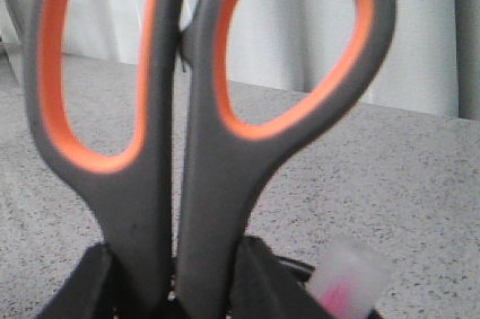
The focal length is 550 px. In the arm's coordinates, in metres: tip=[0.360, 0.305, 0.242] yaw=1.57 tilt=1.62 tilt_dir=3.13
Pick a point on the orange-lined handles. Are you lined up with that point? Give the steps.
Orange-lined handles: at (148, 157)
Spot straight below the gripper: (179, 283)
Error right in the image ≈ 0.000 m
Error up in the image ≈ -0.011 m, after correcting for the viewing angle (in raw pixels, the point is above the landing spot)
Image right, in the arm's axes = (cos(yaw), sin(yaw)) = (cos(1.57), sin(1.57)) = (0.001, 1.000)
Image up, in the arm's axes = (-sin(yaw), cos(yaw)) = (-1.000, 0.001)
Move = error right · image right + error up · image up = 0.000 · (0.001, 1.000) + (-0.011) · (-1.000, 0.001) = (0.011, 0.000) m
Target = tip + move = (0.360, 0.305) + (0.011, 0.000) = (0.371, 0.305) m
Length of the move = √(0.011² + 0.000²) = 0.011 m
Lined up (within 0.02 m)? 0.011 < 0.02, so yes
